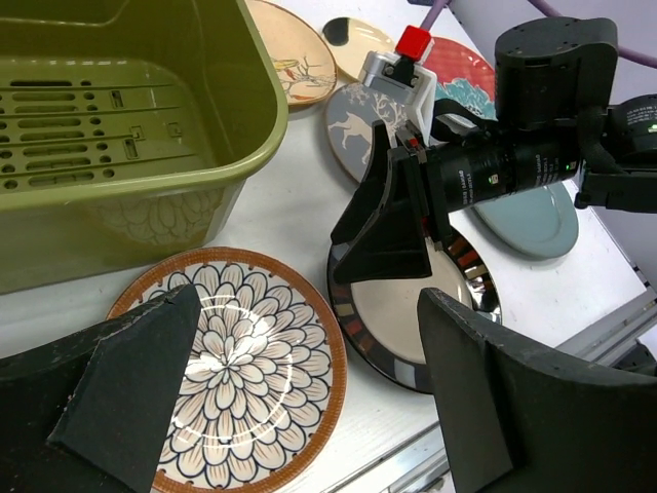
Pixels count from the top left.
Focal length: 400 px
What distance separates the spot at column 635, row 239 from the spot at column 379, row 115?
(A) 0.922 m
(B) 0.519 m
(B)
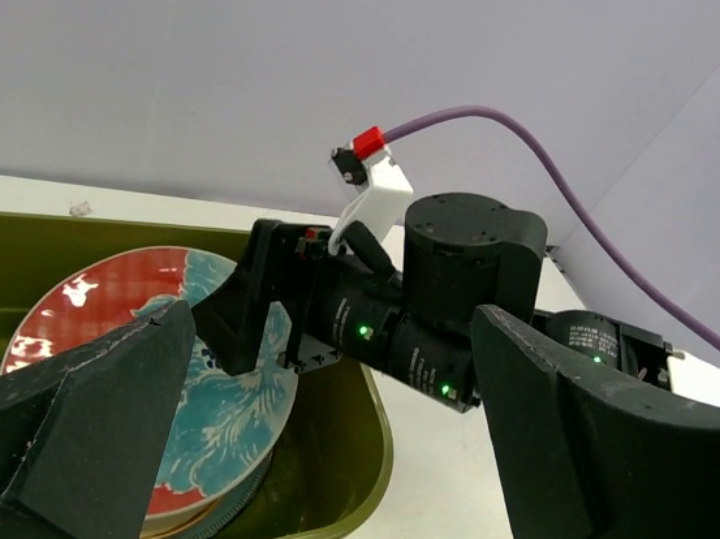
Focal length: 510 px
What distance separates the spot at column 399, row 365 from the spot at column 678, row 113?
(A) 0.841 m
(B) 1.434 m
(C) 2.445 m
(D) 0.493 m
(A)
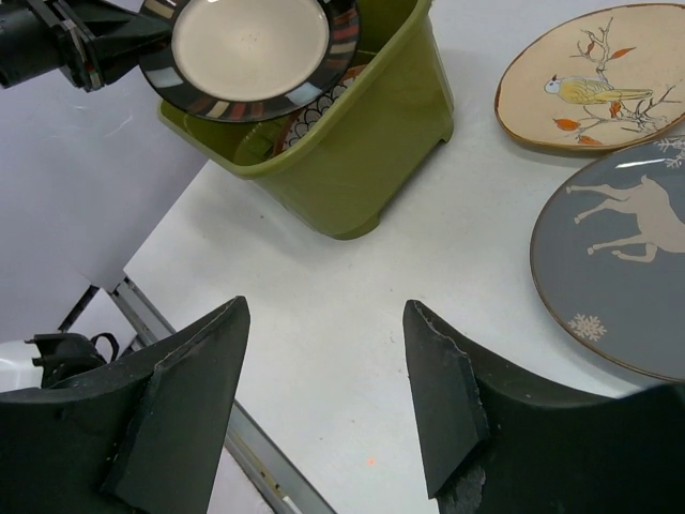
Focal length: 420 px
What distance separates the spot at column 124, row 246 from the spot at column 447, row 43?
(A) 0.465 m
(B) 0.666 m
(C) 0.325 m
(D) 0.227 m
(B)
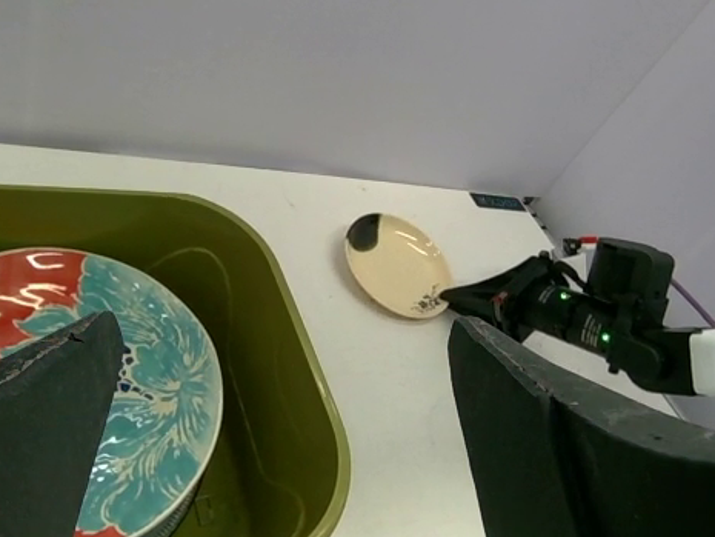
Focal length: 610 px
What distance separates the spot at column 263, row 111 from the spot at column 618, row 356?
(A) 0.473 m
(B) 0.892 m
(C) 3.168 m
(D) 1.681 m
(A)
